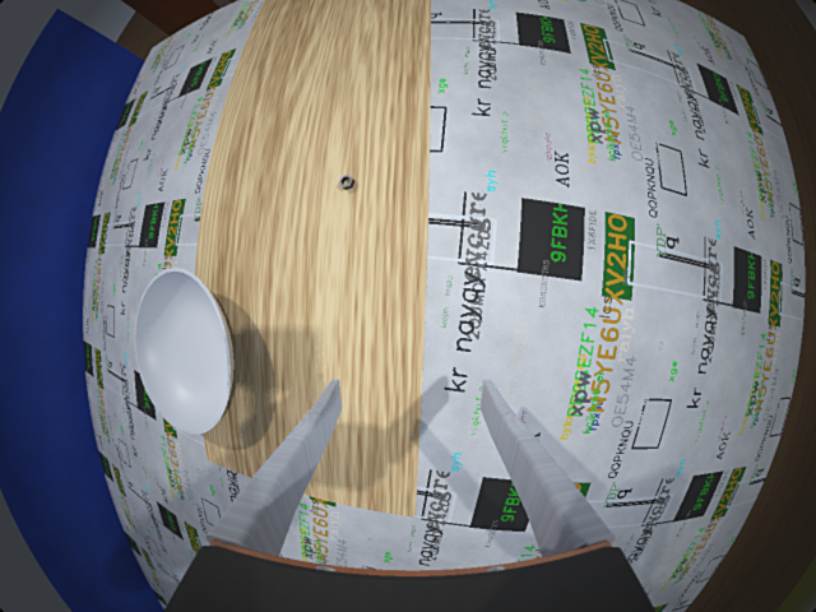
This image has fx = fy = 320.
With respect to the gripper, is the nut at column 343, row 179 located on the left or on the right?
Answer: Left
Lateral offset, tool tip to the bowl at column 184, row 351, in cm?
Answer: 20.7 cm left
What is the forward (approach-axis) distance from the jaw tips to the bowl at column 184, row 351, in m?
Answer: 0.079 m
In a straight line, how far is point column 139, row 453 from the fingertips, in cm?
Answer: 39.3 cm
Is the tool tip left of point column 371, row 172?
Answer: No
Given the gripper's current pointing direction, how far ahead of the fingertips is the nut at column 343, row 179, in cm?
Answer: 7.8 cm
